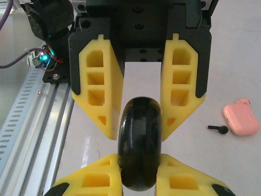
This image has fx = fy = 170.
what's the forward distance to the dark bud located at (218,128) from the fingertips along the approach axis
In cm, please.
About 17.1 cm along the axis.
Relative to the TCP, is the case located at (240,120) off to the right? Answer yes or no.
yes
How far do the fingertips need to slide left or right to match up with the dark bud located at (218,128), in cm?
It's 13.5 cm right.
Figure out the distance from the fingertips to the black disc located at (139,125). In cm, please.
Something like 3.2 cm.
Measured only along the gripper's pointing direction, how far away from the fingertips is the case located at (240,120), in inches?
Approx. 6.8 in.
